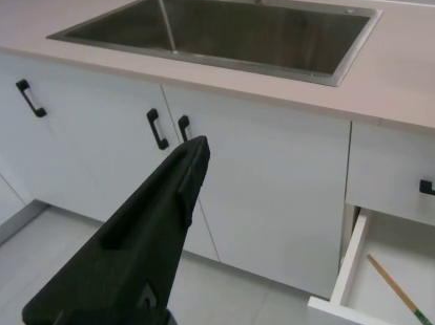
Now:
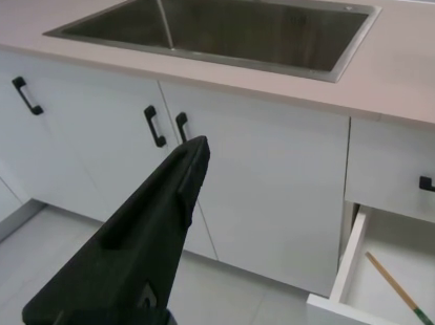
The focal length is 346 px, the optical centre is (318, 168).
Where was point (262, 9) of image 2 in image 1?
[263, 12]
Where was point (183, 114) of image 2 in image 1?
[185, 117]
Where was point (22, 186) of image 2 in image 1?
[25, 186]
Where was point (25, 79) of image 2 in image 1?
[29, 81]
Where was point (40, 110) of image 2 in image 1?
[43, 112]
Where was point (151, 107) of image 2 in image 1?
[154, 110]
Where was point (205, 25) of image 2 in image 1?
[207, 28]
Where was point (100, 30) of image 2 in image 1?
[103, 33]
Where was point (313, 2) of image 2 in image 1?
[315, 5]
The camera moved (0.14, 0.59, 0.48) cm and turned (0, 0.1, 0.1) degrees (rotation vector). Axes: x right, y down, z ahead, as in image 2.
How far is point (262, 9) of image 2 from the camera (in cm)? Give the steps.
Match in image 1: (263, 12)
Lens distortion: small
With the camera's turn undone = (263, 12) rotated by (0, -0.1, -0.1) degrees = (262, 12)
Disparity in y = 12 − 9 = 3 px, too small to triangulate
Depth by eye ≈ 93.2 cm
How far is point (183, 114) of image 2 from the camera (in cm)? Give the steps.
Match in image 1: (185, 117)
Lens distortion: small
With the camera's turn undone = (185, 117) rotated by (0, -0.1, -0.1) degrees = (184, 117)
Disparity in y = 117 − 114 = 3 px, too small to triangulate
Depth by eye ≈ 68.2 cm
